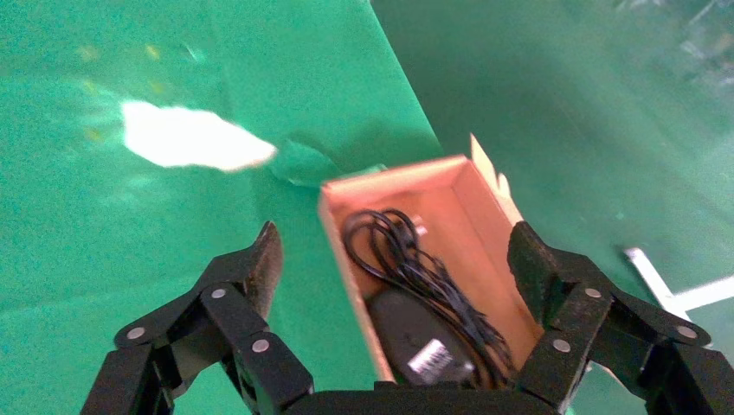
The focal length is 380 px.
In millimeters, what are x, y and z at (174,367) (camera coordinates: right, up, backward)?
(-49, -39, -95)

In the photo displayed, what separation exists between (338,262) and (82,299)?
23.0 cm

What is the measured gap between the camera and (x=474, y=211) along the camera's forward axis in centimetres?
45.9

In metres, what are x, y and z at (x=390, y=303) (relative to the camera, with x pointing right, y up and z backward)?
(0.021, -0.093, -0.380)

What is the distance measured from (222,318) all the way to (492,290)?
1.260 ft

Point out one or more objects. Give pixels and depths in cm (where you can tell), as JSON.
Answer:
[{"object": "box", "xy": [466, 203], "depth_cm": 47.0}, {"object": "cord", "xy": [395, 246]}, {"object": "black mouse", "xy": [414, 333], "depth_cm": 36.9}]

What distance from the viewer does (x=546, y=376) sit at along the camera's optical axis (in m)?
0.074

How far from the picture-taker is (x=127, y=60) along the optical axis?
47.9 cm

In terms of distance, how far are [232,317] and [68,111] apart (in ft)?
1.527

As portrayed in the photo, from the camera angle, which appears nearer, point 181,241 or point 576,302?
point 576,302

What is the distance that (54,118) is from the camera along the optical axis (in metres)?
0.409

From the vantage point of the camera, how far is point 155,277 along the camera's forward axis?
34.8 centimetres

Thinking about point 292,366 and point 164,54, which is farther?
point 164,54

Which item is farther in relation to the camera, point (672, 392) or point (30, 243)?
point (30, 243)

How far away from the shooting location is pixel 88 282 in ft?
1.089

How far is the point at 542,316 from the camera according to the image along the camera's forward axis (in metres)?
0.122

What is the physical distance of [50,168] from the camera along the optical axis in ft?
1.243

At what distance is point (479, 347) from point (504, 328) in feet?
0.160
